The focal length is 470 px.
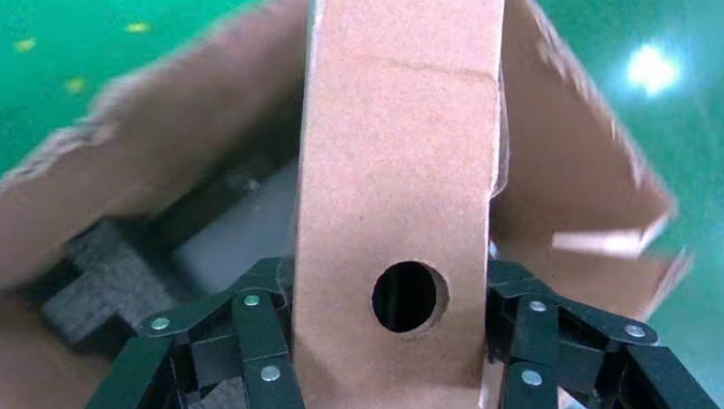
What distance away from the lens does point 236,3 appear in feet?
1.540

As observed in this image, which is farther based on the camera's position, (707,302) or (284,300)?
(707,302)

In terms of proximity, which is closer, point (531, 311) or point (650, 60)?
point (531, 311)

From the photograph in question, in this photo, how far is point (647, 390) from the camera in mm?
92

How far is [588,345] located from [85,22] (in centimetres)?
50.4

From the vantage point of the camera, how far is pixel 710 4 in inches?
22.49

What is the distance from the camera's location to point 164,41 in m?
0.456

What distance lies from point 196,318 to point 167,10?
0.436 m

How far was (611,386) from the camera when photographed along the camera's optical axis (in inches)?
4.14

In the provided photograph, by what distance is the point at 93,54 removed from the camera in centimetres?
44.5

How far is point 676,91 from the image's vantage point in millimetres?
564

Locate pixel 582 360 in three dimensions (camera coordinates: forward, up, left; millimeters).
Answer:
(109, -37, -52)

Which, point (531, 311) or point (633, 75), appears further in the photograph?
point (633, 75)

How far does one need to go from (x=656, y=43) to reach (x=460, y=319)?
1.913 ft

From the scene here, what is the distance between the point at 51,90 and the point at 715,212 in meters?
0.750

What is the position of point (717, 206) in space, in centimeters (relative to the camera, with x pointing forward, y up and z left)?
(57.8, -0.3, -43.8)

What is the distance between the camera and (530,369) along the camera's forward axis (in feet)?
0.303
